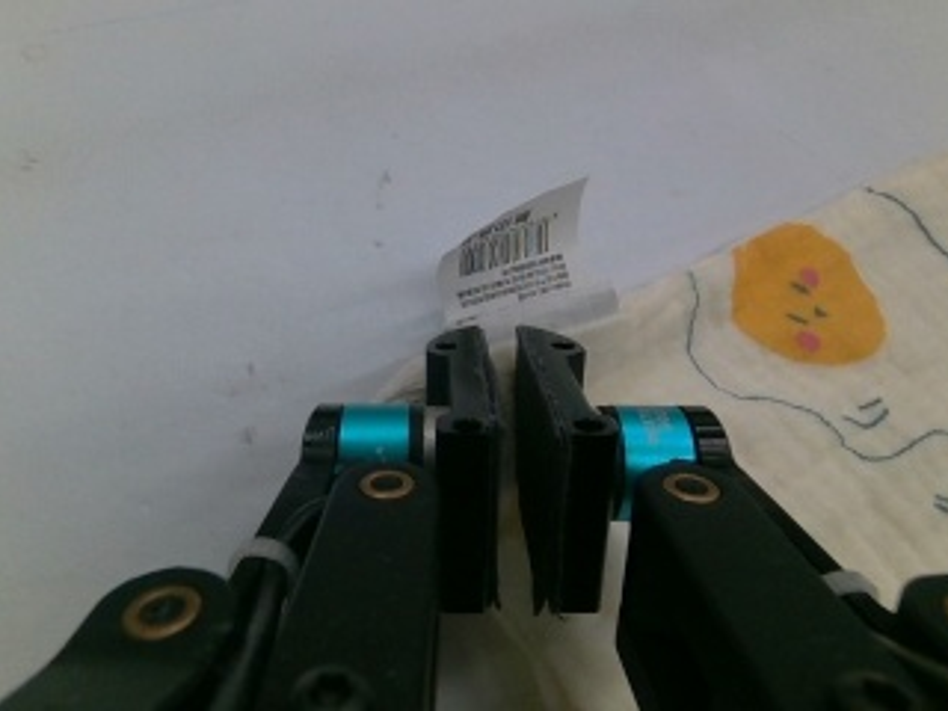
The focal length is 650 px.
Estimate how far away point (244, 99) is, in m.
0.14
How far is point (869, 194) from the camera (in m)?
0.16
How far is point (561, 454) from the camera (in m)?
0.08
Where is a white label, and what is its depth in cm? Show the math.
Pixel: (516, 279)
Opposite edges: (442, 287), (576, 252)
Span in pixels = √((576 - 442)² + (287 - 252)²) = 138 px
Real span ≈ 2.4 cm
Distance from the camera = focal length × real span / span in pixels = 650 × 2.4 / 138 = 11.3 cm
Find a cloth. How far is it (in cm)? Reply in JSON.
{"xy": [860, 333], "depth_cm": 13.6}
